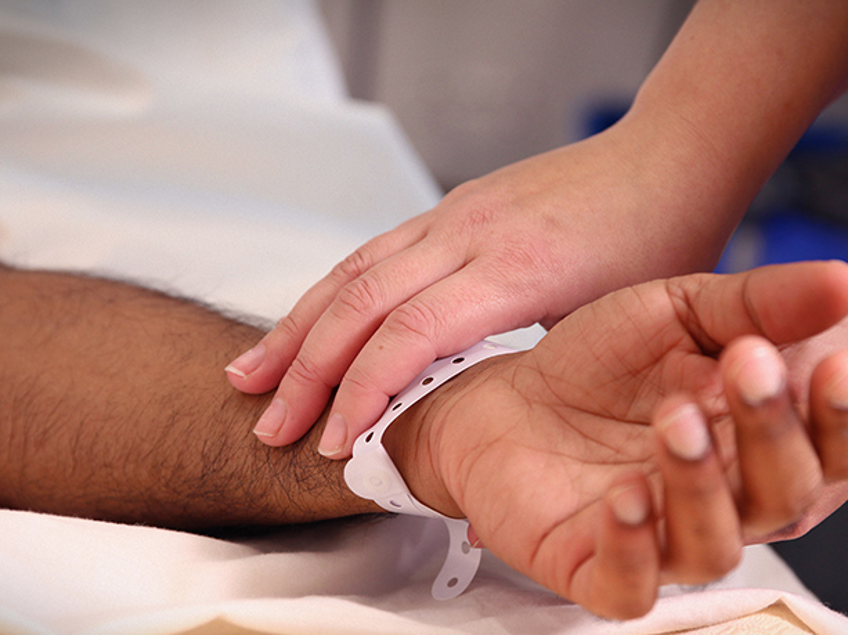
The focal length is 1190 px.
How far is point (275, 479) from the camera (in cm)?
43.2
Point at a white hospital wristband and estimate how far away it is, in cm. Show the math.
Position in the image: (393, 486)
Edge pixels: (418, 378), (435, 596)
Size in pixels = sqrt((435 - 418)^2 + (596 - 378)^2) = 219 px
Physical size ≈ 7.5 cm
Depth = focal length * physical size / size in pixels = 1190 * 7.5 / 219 = 40.8 cm
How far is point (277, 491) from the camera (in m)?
0.43
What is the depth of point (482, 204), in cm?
47.6
